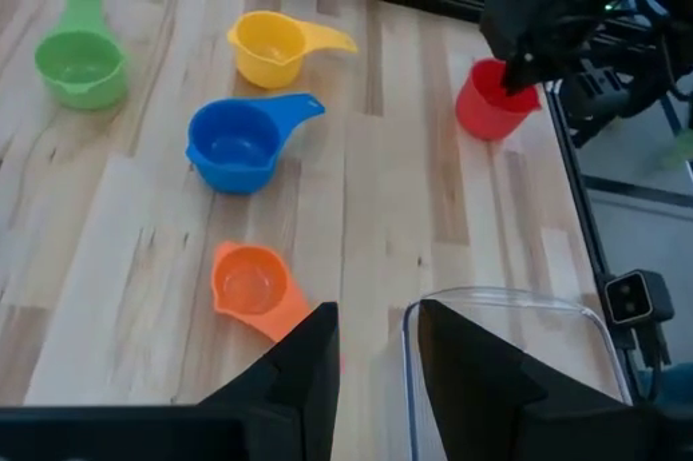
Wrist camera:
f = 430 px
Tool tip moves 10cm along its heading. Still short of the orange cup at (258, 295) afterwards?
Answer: yes
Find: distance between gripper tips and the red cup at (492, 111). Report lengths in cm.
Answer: 42.6cm away.
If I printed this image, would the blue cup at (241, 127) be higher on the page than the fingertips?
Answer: Yes.
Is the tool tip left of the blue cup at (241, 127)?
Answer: no
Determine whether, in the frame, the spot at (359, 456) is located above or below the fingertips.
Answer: The spot at (359, 456) appears below the fingertips in the frame.
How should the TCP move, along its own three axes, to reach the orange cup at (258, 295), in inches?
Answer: Go 3.0in left, 4.1in down and 8.6in forward.
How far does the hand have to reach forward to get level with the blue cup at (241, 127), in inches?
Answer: Roughly 12.9in ahead of the tips.
